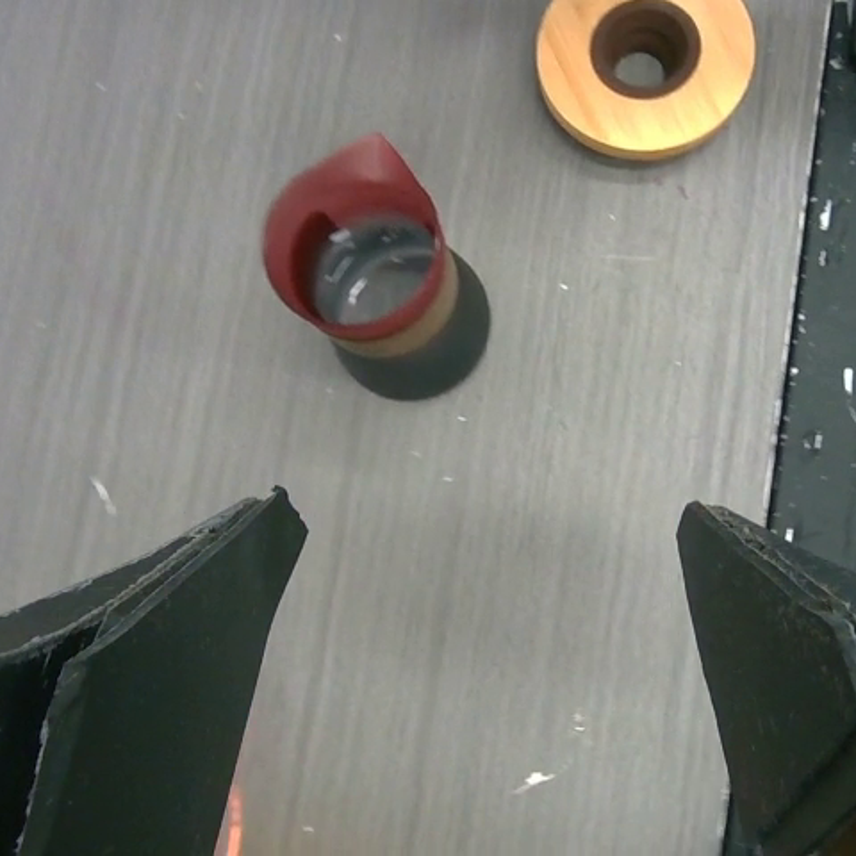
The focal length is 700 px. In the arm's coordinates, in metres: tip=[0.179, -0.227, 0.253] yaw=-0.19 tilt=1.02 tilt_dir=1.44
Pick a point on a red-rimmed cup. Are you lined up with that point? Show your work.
Red-rimmed cup: pixel (362, 263)
Spot straight below the gripper: (532, 526)
Error right in the image: about -0.069 m
Error up in the image: about 0.114 m
Image right, in the arm's axes = (cos(yaw), sin(yaw)) = (cos(-0.19), sin(-0.19)) = (0.982, -0.189)
Image up, in the arm's axes = (-sin(yaw), cos(yaw)) = (0.189, 0.982)
Move = error right * image right + error up * image up = -0.069 * (0.982, -0.189) + 0.114 * (0.189, 0.982) = (-0.046, 0.125) m
New position = tip + move = (0.179, -0.227) + (-0.046, 0.125) = (0.133, -0.102) m
Distance to move = sqrt((-0.046)^2 + 0.125^2) = 0.133 m
Lined up (within 0.02 m)? 0.133 >= 0.02, so no
